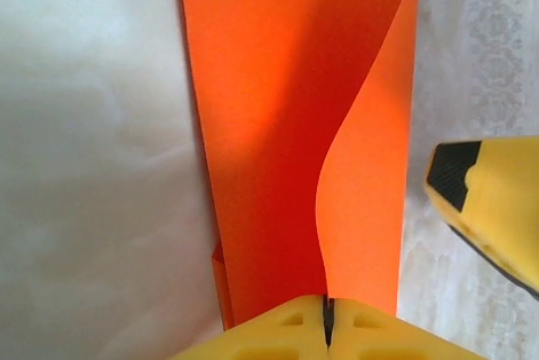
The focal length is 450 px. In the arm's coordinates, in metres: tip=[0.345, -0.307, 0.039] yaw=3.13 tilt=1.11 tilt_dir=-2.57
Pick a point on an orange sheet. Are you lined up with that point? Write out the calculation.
Orange sheet: pixel (301, 62)
Spot straight below the gripper: (265, 310)
Gap right in the picture ≈ 0.009 m
Gap up in the picture ≈ 0.058 m
Picture right, in the arm's axes = (cos(yaw), sin(yaw)) = (cos(3.13), sin(3.13)) = (-1.000, 0.012)
Picture up, in the arm's axes = (-sin(yaw), cos(yaw)) = (-0.012, -1.000)
Move = gap right · picture right + gap up · picture up = 0.009 · (-1.000, 0.012) + 0.058 · (-0.012, -1.000) = (-0.010, -0.058) m
New position = tip + move = (0.345, -0.307) + (-0.010, -0.058) = (0.335, -0.365) m
Length of the move = √((-0.010)² + (-0.058)²) = 0.059 m
Lined up (within 0.02 m)? 0.059 ≥ 0.02, so no
